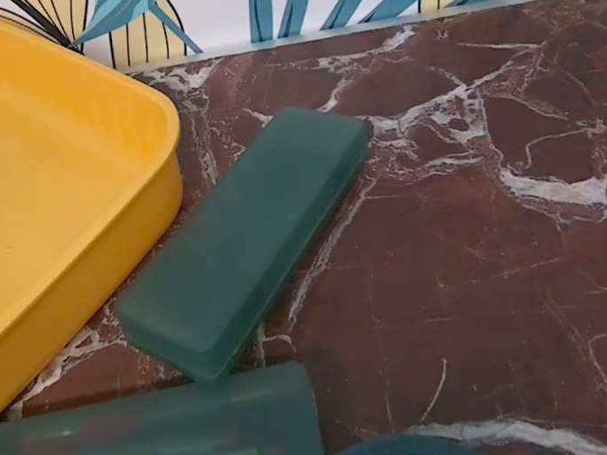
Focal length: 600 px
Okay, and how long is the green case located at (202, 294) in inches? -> 7.7
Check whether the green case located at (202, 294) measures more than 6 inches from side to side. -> no
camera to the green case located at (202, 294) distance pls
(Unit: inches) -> 12.5
